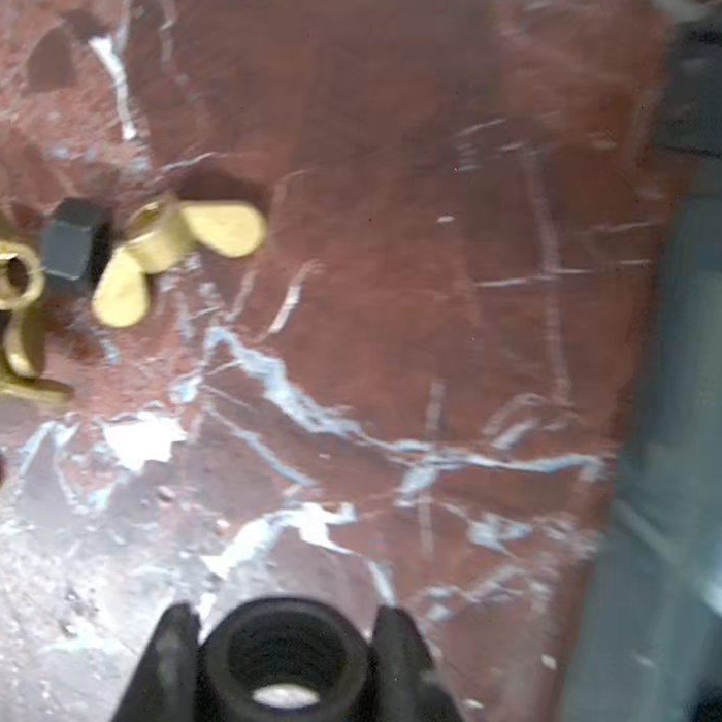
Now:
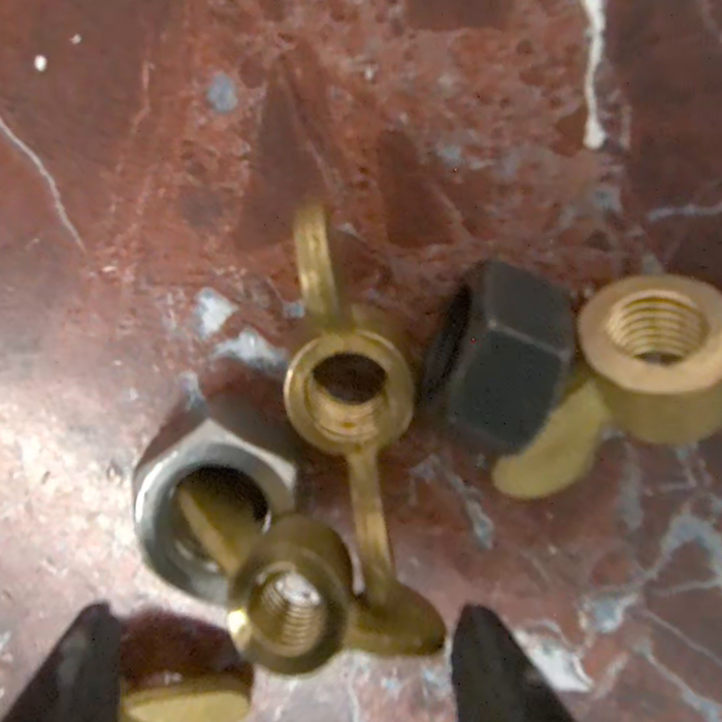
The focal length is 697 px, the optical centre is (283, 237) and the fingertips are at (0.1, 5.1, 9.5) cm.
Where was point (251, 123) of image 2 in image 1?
out of view
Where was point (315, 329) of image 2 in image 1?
out of view
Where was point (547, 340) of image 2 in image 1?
[76, 224]
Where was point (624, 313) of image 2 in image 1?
[136, 214]
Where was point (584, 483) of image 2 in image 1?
[155, 316]
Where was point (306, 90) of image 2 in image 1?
out of view
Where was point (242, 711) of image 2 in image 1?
out of view
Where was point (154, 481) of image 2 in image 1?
out of view
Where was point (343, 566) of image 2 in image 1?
[2, 358]
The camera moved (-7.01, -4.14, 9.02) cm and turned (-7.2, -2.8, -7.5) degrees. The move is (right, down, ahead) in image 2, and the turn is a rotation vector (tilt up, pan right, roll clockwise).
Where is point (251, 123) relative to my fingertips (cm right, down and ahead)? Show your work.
Same point in image 1: out of view, so can't triangulate
Depth ≈ 10.0 cm
Right of the camera = (x - centre x) × depth / focal length = (251 - 283) × 10.0 / 697 = -0.5 cm
Down from the camera = (y - centre y) × depth / focal length = (123 - 237) × 10.0 / 697 = -1.6 cm
From the fingertips = (right, down, depth) - fingertips = (-0.5, -1.6, 10.0) - (0.1, 5.1, 9.5) = (-0.6, -6.7, 0.5) cm
Between the fingers? no
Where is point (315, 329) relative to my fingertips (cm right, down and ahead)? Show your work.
Same point in image 1: out of view, so can't triangulate
Depth ≈ 9.6 cm
Right of the camera = (x - centre x) × depth / focal length = (315 - 283) × 9.6 / 697 = 0.4 cm
Down from the camera = (y - centre y) × depth / focal length = (329 - 237) × 9.6 / 697 = 1.3 cm
From the fingertips = (right, down, depth) - fingertips = (0.4, 1.3, 9.6) - (0.1, 5.1, 9.5) = (0.3, -3.8, 0.1) cm
Between the fingers? no
